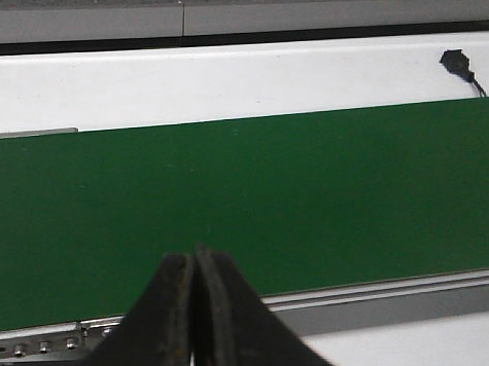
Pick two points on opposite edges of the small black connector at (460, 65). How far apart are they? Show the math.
Real span ≈ 5.3 cm
Endpoints: (445, 51), (482, 87)
Span in pixels = √((482 - 445)² + (87 - 51)²) = 52 px
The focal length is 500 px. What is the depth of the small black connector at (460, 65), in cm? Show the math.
Distance = focal length · real span / span in pixels = 500 · 5.3 / 52 = 51.0 cm
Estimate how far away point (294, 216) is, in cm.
34.0
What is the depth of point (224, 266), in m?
0.107
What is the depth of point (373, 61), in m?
0.554
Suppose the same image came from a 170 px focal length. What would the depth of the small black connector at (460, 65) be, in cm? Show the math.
Distance = focal length · real span / span in pixels = 170 · 5.3 / 52 = 17.3 cm
